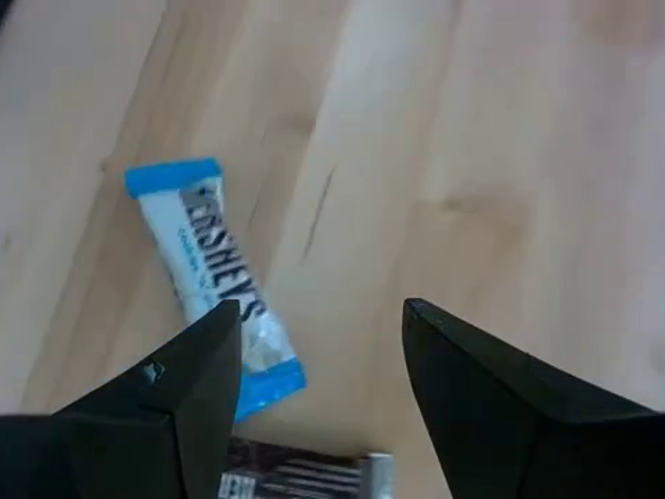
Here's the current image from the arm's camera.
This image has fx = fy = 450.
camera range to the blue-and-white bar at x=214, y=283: 146 mm
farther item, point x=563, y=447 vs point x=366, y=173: point x=366, y=173
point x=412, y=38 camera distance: 194 mm
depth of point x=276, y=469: 143 mm
